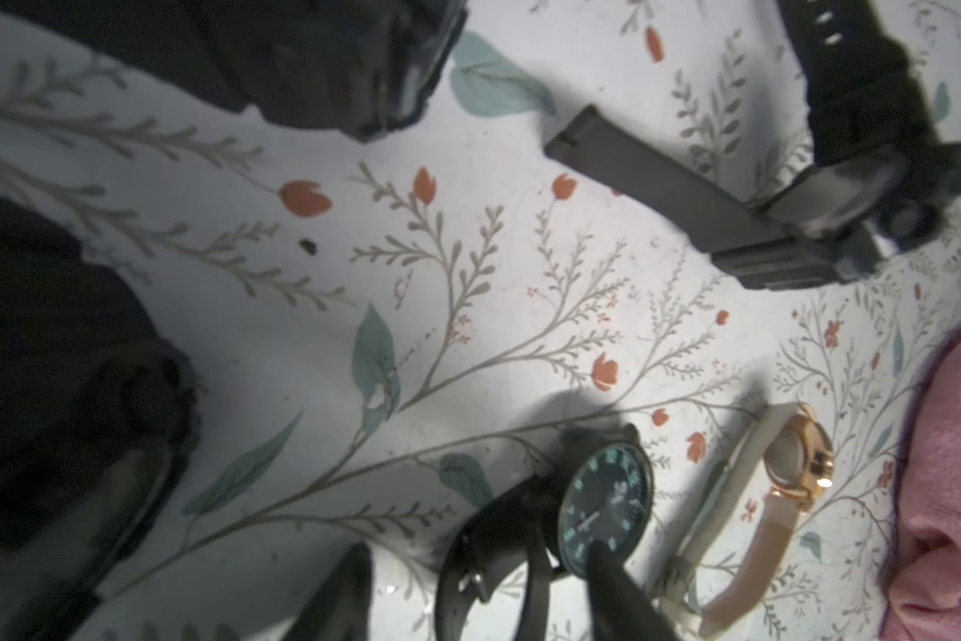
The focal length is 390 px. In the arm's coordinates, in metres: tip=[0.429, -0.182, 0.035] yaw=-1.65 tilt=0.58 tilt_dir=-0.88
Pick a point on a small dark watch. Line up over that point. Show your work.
Small dark watch: at (587, 504)
Spot straight below the gripper: (457, 538)
Gap right in the picture ≈ 0.036 m
Gap up in the picture ≈ 0.006 m
Picture right, in the arm's axes = (cos(yaw), sin(yaw)) = (cos(-1.65), sin(-1.65)) = (-0.079, -0.997)
Picture up, in the arm's axes = (-sin(yaw), cos(yaw)) = (0.997, -0.079)
Move = gap right * picture right + gap up * picture up = 0.036 * (-0.079, -0.997) + 0.006 * (0.997, -0.079) = (0.003, -0.036) m
Target = tip + move = (0.429, -0.182) + (0.003, -0.036) = (0.432, -0.218) m
Length of the move = sqrt(0.003^2 + (-0.036)^2) = 0.036 m
Lined up before moving (within 0.02 m)? 0.036 >= 0.02, so no
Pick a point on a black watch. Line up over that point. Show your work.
Black watch: at (882, 181)
Spot straight below the gripper: (457, 538)
Gap right in the picture ≈ 0.108 m
Gap up in the picture ≈ 0.091 m
Picture right, in the arm's axes = (cos(yaw), sin(yaw)) = (cos(-1.65), sin(-1.65)) = (-0.079, -0.997)
Picture up, in the arm's axes = (-sin(yaw), cos(yaw)) = (0.997, -0.079)
Move = gap right * picture right + gap up * picture up = 0.108 * (-0.079, -0.997) + 0.091 * (0.997, -0.079) = (0.082, -0.115) m
Target = tip + move = (0.429, -0.182) + (0.082, -0.115) = (0.511, -0.297) m
Length of the move = sqrt(0.082^2 + (-0.115)^2) = 0.141 m
Lined up before moving (within 0.02 m)? 0.141 >= 0.02, so no
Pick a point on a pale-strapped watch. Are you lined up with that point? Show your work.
Pale-strapped watch: at (782, 447)
Spot straight below the gripper: (457, 538)
Gap right in the picture ≈ 0.134 m
Gap up in the picture ≈ 0.008 m
Picture right, in the arm's axes = (cos(yaw), sin(yaw)) = (cos(-1.65), sin(-1.65)) = (-0.079, -0.997)
Picture up, in the arm's axes = (-sin(yaw), cos(yaw)) = (0.997, -0.079)
Move = gap right * picture right + gap up * picture up = 0.134 * (-0.079, -0.997) + 0.008 * (0.997, -0.079) = (-0.003, -0.134) m
Target = tip + move = (0.429, -0.182) + (-0.003, -0.134) = (0.426, -0.316) m
Length of the move = sqrt((-0.003)^2 + (-0.134)^2) = 0.134 m
Lined up (within 0.02 m)? 0.134 >= 0.02, so no
